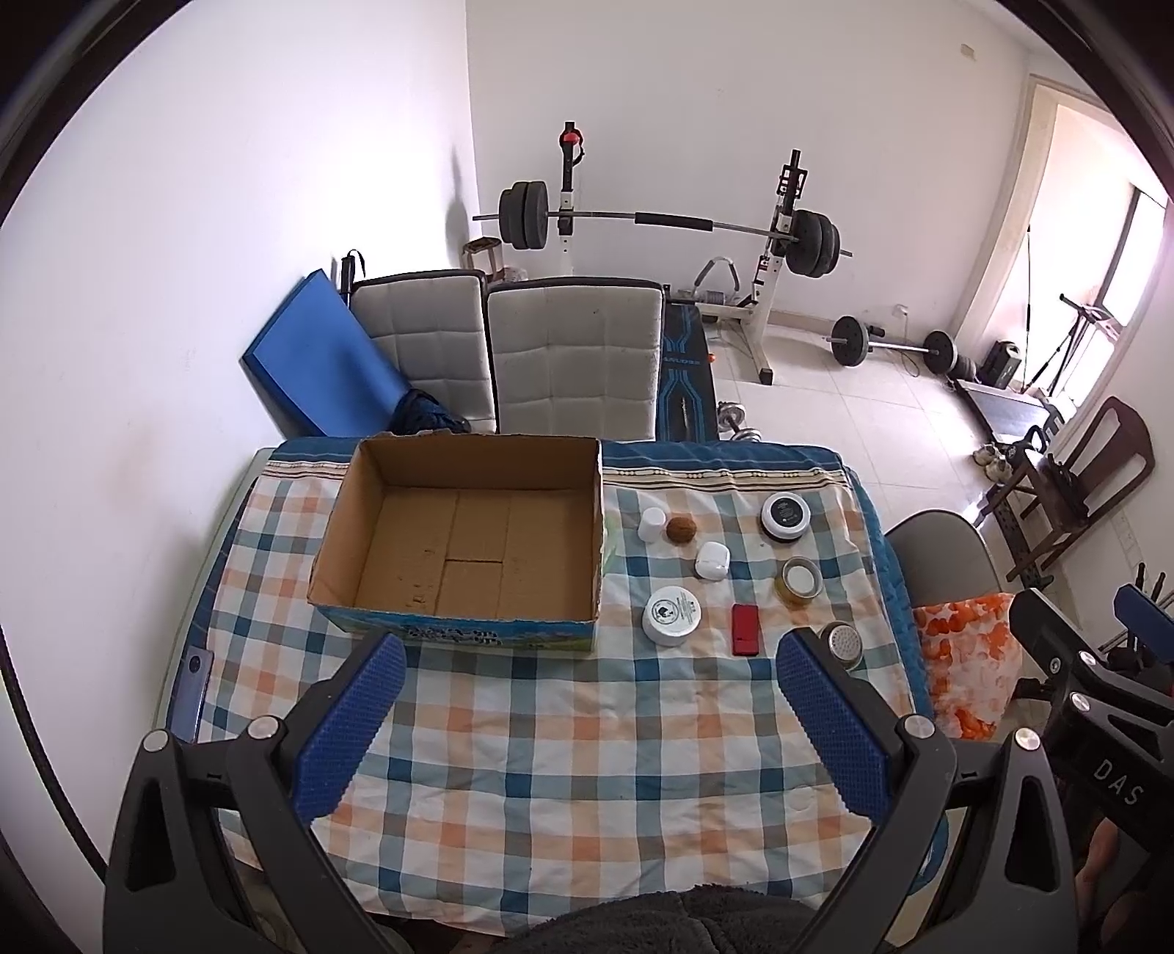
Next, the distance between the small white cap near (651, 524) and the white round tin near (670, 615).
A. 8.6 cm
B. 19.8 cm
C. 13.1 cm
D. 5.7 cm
C
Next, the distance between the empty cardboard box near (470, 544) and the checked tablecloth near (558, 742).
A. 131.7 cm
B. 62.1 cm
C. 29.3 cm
C
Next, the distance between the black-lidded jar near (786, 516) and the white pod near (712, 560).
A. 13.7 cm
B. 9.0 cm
A
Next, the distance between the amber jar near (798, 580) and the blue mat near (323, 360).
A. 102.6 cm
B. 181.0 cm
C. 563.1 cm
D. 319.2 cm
A
